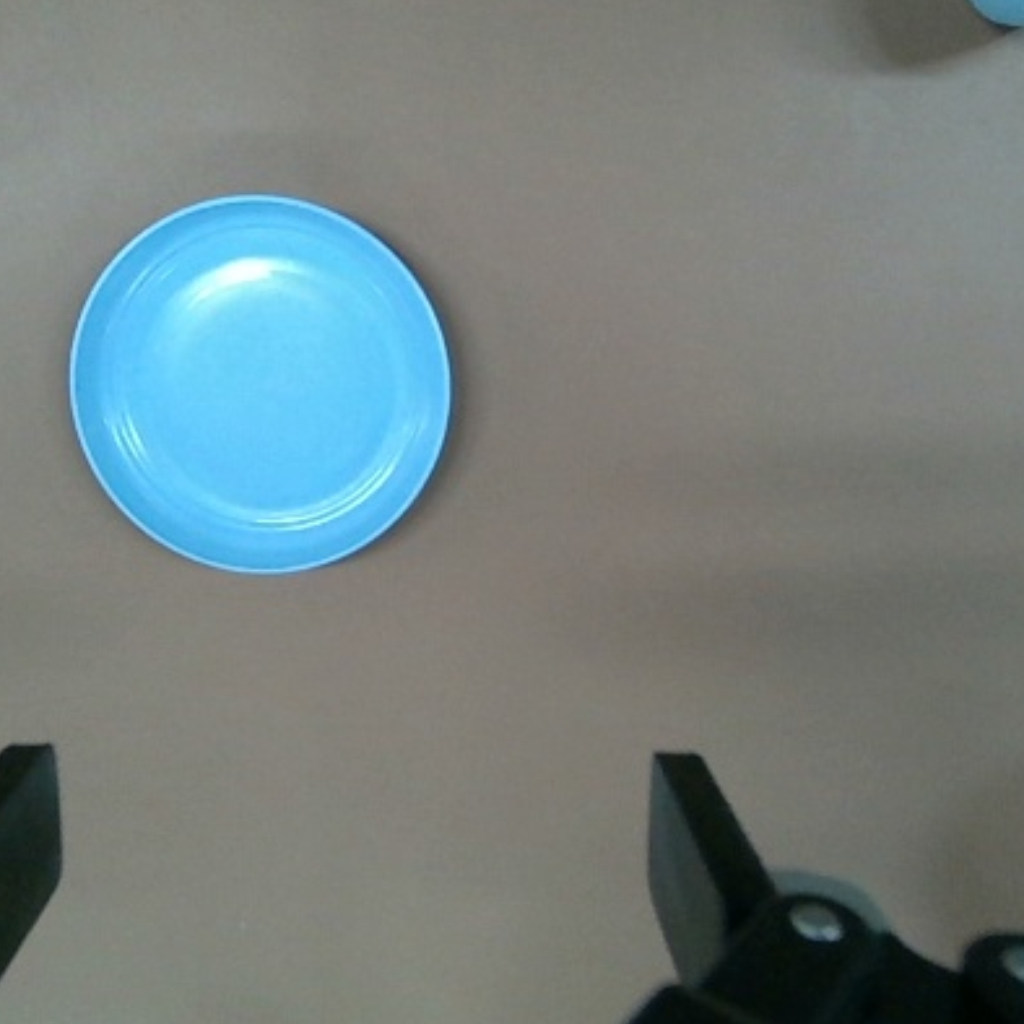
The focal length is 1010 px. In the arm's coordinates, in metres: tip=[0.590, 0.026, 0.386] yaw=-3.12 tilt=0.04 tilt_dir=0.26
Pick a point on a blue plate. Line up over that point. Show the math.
Blue plate: pixel (258, 354)
Going straight down, the gripper lands at: (427, 435)
Offset right in the picture ≈ -0.090 m
Offset up in the picture ≈ 0.044 m
Picture right, in the arm's axes = (cos(yaw), sin(yaw)) = (cos(-3.12), sin(-3.12)) = (-1.000, -0.022)
Picture up, in the arm's axes = (-sin(yaw), cos(yaw)) = (0.022, -1.000)
Move = offset right × picture right + offset up × picture up = -0.090 × (-1.000, -0.022) + 0.044 × (0.022, -1.000) = (0.091, -0.042) m
Target = tip + move = (0.590, 0.026) + (0.091, -0.042) = (0.681, -0.016) m
Length of the move = √(0.091² + (-0.042)²) = 0.100 m
Lined up to begin with (within 0.02 m)? 0.100 ≥ 0.02, so no
